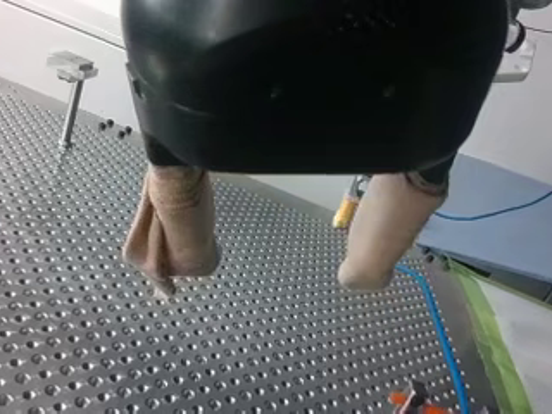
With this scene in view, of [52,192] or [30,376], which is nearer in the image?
[30,376]

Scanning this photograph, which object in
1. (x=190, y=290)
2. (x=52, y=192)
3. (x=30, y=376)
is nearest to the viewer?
(x=30, y=376)

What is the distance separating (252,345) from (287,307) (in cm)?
8.4

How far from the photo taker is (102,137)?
0.751 m

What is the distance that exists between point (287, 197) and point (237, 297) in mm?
338

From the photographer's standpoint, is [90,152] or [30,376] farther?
[90,152]

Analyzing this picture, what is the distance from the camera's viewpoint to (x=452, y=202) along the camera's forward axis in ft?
3.439

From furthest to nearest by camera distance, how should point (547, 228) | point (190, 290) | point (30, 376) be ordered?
1. point (547, 228)
2. point (190, 290)
3. point (30, 376)

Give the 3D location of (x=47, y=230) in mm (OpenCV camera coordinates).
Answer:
(-215, 22, 486)

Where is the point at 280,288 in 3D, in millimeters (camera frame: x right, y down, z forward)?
(5, 87, 554)

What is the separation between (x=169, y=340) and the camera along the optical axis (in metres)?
0.417

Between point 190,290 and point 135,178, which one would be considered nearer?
point 190,290

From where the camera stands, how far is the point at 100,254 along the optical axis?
0.485 meters

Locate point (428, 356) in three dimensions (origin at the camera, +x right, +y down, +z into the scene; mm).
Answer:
(157, 154, 544)

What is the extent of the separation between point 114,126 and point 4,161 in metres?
0.249

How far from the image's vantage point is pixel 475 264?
2.799 ft

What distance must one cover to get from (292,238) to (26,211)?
1.058 feet

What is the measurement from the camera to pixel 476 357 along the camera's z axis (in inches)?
22.98

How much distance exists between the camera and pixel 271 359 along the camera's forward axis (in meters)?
0.438

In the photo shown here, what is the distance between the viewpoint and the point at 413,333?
0.574 meters

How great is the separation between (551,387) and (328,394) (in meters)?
0.314

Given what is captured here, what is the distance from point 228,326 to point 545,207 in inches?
38.04

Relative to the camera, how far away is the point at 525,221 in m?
1.063
